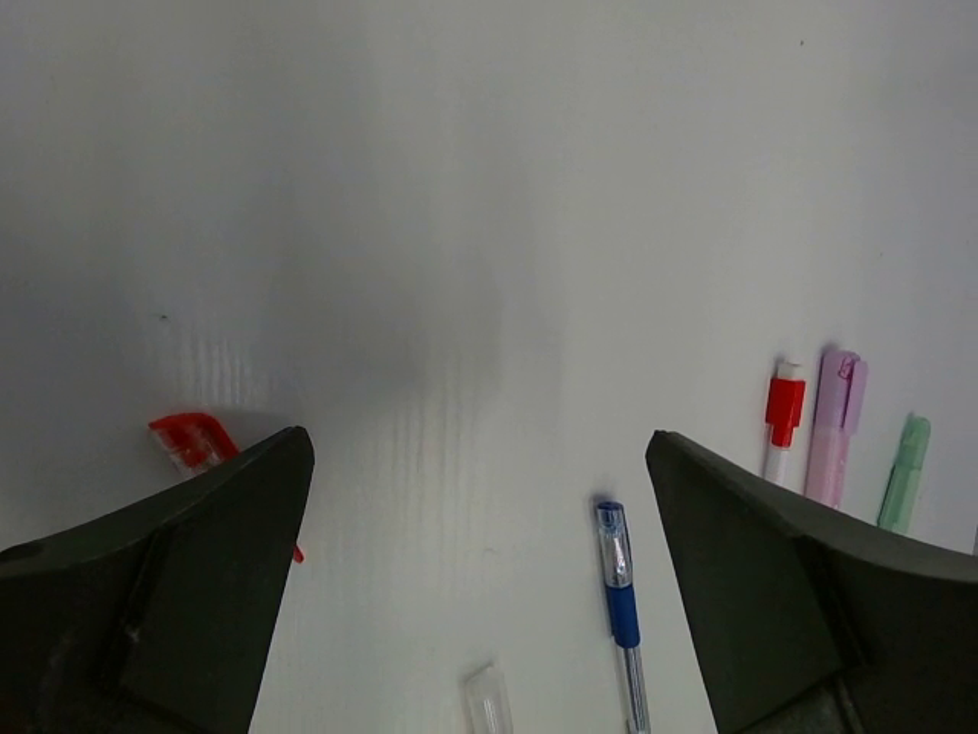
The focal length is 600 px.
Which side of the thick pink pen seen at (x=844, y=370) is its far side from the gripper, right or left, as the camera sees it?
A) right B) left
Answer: A) right
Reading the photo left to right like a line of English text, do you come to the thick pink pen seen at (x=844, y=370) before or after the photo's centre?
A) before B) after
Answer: B) after
